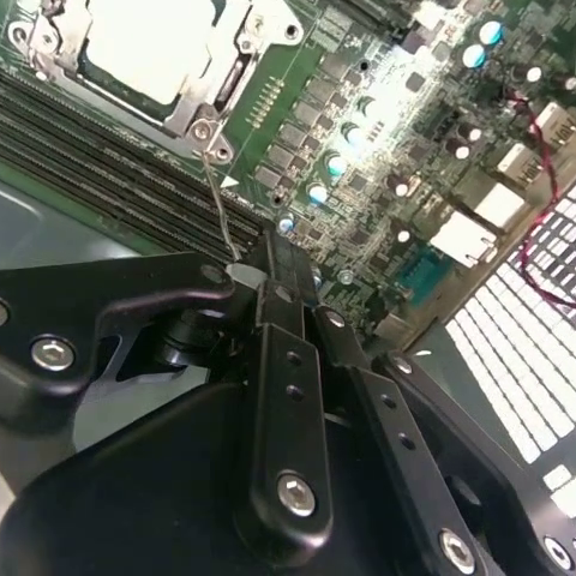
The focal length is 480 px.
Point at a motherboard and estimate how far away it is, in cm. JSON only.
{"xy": [393, 144], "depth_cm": 20.8}
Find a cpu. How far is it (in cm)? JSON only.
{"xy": [159, 49], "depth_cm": 18.7}
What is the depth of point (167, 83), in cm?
19.3
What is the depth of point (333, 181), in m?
0.217
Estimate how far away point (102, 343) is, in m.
0.094
